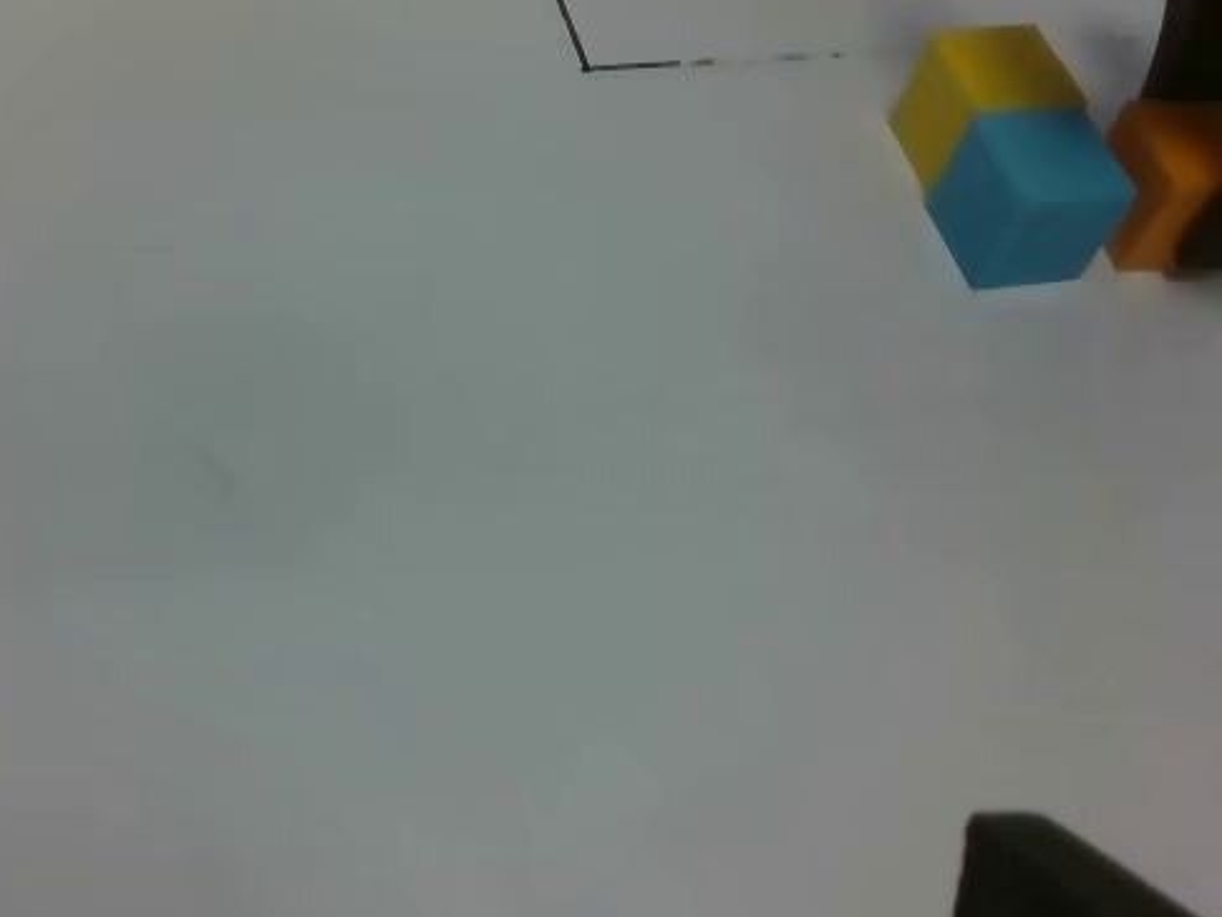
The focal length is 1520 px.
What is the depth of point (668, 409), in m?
0.444
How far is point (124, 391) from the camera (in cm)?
42.5
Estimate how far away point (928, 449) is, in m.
0.446
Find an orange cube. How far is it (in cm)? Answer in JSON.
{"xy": [1162, 142], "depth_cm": 47.4}
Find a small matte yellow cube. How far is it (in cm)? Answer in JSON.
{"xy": [978, 69], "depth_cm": 49.0}
